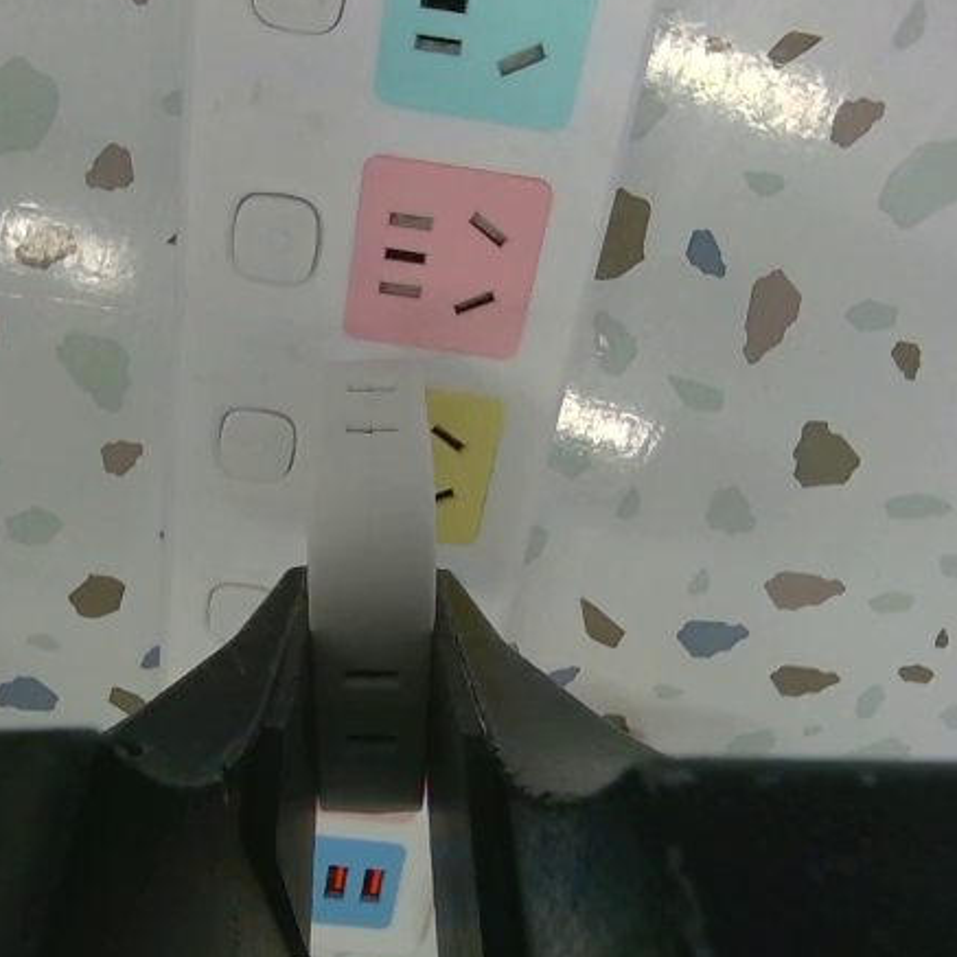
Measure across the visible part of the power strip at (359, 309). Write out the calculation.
True span: about 7.4 cm
Opposite edges: (181, 301), (577, 320)
Apparent span = sqrt((577 - 181)^2 + (320 - 301)^2) = 396 px
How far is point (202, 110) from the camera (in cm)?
14.7
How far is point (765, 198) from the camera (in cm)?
18.2
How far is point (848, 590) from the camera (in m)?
0.23
